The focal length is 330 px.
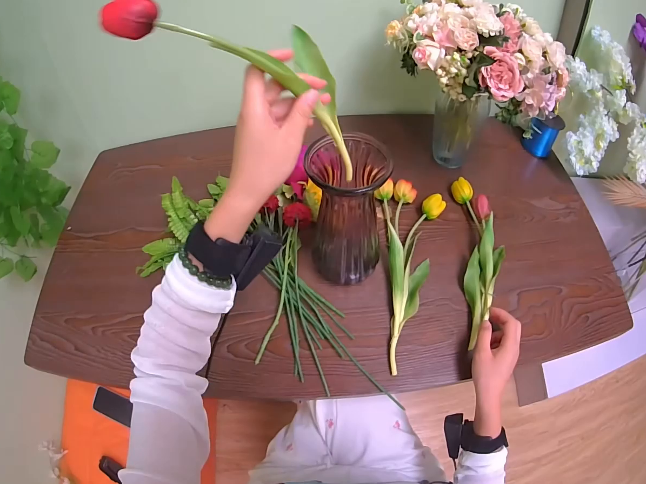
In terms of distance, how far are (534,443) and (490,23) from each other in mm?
1325

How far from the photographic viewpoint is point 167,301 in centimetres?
28.0

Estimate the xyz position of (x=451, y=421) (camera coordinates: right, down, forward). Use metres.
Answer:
(0.190, 0.261, 0.407)

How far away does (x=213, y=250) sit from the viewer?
28.7 cm

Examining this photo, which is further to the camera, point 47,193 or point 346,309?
point 47,193

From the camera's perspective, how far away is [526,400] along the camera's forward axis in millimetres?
925

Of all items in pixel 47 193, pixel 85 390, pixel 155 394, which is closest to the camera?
pixel 155 394

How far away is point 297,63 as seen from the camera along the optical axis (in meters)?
0.31

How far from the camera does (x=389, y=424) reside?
49.4cm

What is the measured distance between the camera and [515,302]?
46.7 cm

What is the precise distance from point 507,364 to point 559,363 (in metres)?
0.76

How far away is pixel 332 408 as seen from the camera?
1.685ft

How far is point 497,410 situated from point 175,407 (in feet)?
1.26

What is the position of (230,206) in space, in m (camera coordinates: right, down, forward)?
(-0.077, -0.030, 0.270)

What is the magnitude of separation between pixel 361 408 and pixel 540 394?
2.586 feet

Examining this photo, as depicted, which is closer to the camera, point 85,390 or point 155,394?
point 155,394

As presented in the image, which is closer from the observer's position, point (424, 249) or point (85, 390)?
point (424, 249)

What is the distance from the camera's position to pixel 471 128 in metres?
0.54

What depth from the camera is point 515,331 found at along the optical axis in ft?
1.26

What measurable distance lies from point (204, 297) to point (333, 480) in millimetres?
361

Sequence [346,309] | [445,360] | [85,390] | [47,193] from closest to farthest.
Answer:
[445,360] → [346,309] → [47,193] → [85,390]

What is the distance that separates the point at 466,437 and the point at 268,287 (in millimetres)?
370

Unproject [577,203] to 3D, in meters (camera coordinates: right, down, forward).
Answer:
(0.565, -0.080, 0.570)
